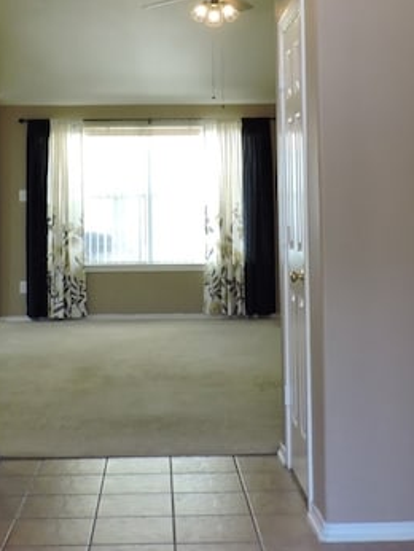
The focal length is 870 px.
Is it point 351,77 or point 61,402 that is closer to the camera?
point 351,77

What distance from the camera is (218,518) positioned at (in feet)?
11.8

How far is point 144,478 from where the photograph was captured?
4098 millimetres

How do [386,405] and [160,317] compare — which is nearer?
[386,405]

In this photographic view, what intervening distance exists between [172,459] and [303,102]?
191 centimetres

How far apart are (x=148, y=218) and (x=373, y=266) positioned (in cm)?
652

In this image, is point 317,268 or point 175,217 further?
point 175,217

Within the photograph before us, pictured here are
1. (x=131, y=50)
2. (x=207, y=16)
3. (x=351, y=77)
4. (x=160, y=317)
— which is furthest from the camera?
(x=160, y=317)

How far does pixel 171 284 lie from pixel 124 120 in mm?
1864

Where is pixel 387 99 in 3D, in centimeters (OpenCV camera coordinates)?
(66, -64, 314)

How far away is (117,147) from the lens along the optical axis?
949 centimetres

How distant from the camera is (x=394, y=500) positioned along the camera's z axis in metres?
3.32

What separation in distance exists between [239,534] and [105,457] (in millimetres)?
1156

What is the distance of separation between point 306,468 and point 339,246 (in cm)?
101

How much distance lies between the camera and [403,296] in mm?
3226

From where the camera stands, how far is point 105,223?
31.4ft

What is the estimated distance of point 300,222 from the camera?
369 centimetres

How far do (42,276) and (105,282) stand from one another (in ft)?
2.28

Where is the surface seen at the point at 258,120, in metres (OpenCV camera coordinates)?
(0.57, -1.69, 9.35)

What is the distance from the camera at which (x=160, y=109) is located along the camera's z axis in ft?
30.7

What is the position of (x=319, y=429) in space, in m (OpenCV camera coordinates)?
(0.41, 0.55, 3.40)

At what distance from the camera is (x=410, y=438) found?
129 inches

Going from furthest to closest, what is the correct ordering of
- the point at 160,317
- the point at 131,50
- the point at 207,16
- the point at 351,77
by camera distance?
the point at 160,317 → the point at 131,50 → the point at 207,16 → the point at 351,77
